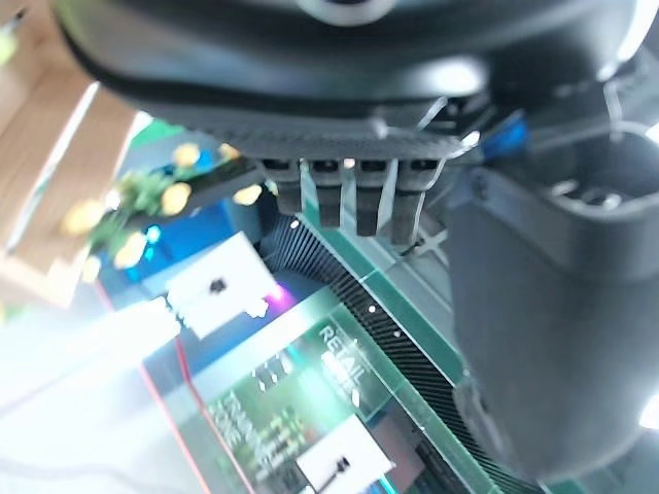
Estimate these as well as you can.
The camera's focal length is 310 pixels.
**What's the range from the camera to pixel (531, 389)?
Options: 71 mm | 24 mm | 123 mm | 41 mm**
71 mm

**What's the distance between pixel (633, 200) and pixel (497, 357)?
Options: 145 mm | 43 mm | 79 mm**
43 mm

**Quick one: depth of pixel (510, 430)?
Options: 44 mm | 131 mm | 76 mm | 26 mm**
76 mm

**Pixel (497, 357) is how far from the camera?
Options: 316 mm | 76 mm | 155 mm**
76 mm

